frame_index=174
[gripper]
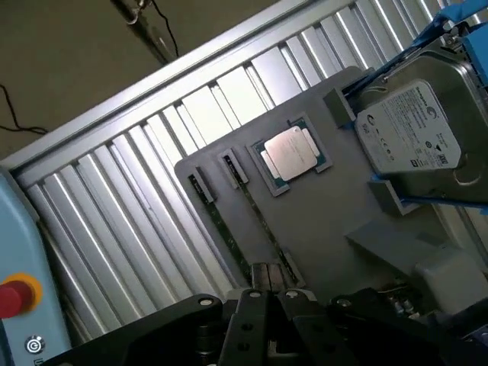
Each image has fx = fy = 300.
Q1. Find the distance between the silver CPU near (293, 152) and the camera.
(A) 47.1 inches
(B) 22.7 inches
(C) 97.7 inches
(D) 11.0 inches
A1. D

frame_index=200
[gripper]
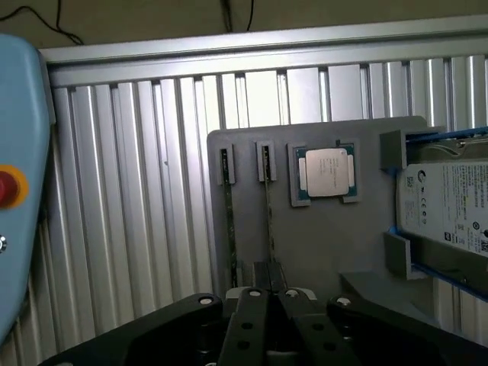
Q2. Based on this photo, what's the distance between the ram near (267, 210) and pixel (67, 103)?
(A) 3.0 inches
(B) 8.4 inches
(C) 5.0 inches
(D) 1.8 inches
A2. B

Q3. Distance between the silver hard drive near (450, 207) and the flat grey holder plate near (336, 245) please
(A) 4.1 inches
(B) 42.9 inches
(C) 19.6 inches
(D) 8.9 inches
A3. A

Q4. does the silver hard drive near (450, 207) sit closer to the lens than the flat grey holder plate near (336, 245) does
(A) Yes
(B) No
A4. A

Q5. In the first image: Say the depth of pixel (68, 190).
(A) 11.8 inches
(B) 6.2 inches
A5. A

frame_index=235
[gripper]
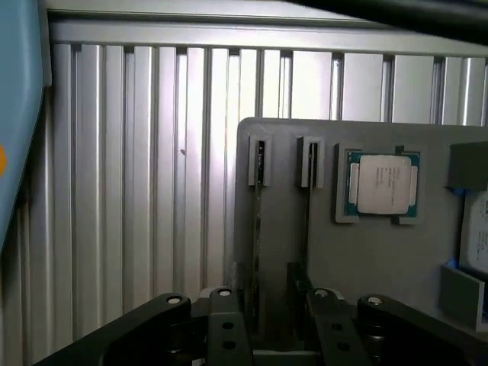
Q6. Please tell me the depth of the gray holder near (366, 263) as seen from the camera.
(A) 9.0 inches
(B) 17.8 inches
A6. A

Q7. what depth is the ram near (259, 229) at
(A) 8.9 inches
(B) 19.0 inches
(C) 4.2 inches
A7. A

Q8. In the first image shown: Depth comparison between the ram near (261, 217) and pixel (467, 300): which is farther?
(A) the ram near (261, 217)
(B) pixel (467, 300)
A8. A

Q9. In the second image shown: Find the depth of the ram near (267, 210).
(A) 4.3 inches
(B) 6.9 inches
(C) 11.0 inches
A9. C

